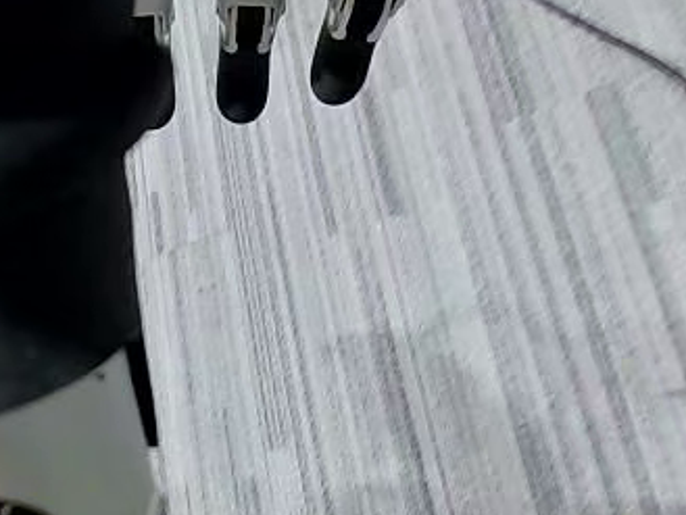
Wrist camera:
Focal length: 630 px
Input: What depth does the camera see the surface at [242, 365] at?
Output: 699 mm
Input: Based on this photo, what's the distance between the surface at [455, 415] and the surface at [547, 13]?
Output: 379 mm
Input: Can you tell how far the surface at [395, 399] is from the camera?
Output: 613 mm
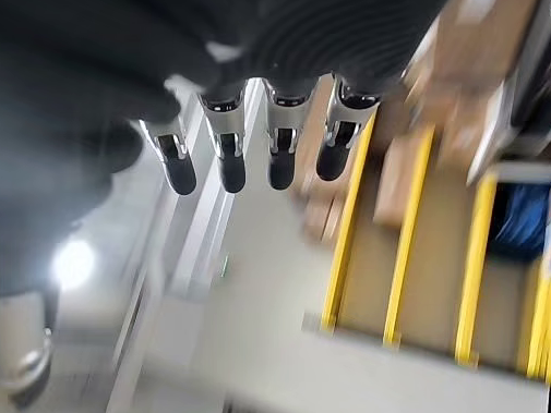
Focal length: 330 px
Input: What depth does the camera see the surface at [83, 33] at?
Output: 41 mm
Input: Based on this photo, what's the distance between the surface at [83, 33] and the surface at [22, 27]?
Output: 7 mm
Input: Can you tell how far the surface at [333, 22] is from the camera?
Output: 53 mm
